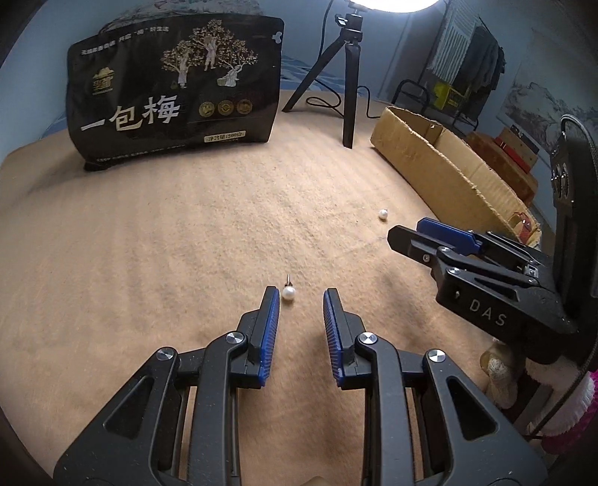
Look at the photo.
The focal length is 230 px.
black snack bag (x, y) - column 175, row 93
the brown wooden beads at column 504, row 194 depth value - brown wooden beads not visible
